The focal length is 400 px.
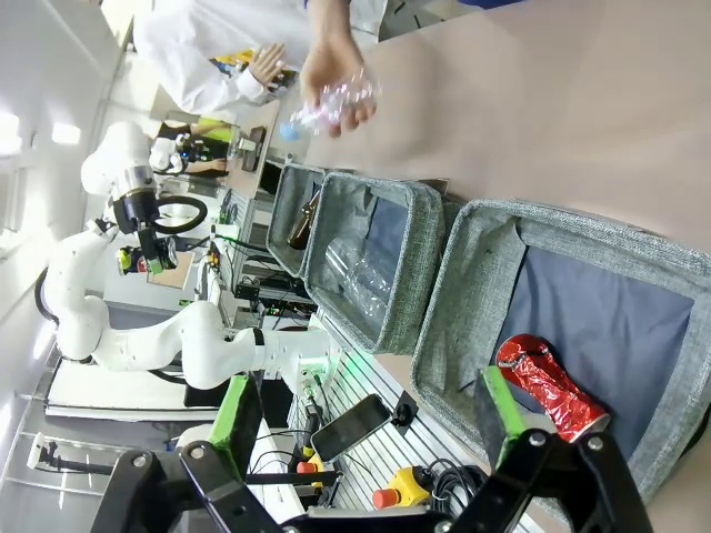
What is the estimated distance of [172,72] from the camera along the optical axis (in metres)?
0.979

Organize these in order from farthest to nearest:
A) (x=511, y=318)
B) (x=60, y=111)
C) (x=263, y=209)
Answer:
(x=60, y=111) → (x=263, y=209) → (x=511, y=318)

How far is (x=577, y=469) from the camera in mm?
88

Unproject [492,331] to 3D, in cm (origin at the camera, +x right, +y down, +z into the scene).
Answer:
(15.7, 6.6, 44.2)

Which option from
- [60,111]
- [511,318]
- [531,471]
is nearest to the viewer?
[531,471]

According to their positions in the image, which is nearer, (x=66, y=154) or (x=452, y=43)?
(x=452, y=43)

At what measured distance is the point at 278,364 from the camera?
1.065 metres

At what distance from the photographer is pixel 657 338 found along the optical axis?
0.268m

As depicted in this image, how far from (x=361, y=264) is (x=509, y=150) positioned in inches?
13.49

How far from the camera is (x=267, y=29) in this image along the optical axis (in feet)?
3.177

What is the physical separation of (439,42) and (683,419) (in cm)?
67.1

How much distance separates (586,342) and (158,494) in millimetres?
367

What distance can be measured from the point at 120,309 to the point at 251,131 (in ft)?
12.822

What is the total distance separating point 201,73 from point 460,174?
0.881 m

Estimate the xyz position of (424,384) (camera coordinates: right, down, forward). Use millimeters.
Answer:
(78, 125, 438)

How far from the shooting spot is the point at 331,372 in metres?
1.060

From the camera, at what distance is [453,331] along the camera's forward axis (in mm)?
458

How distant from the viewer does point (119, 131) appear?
0.715 metres

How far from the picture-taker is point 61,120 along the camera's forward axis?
124.08 inches

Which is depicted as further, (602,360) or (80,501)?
(80,501)

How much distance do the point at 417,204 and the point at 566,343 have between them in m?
0.229

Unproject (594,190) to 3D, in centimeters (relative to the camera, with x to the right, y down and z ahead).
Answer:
(24.1, -8.4, 35.0)

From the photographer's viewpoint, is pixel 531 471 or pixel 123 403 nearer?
pixel 531 471
